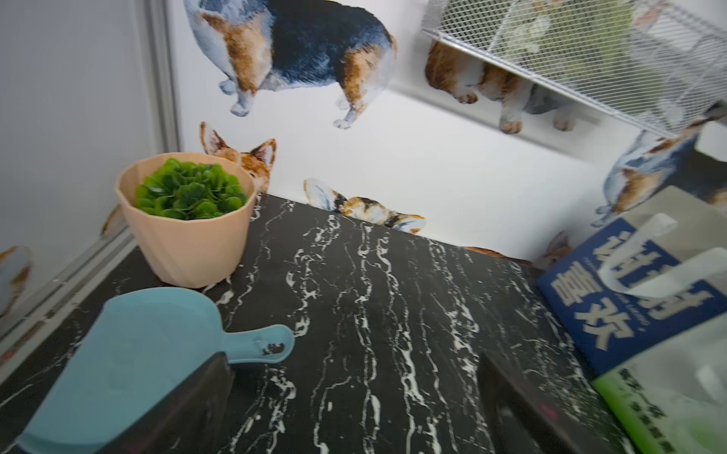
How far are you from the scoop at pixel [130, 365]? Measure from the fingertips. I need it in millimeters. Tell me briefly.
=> Distance from the claw tips to the scoop at pixel [130, 365] is estimated at 267 mm.
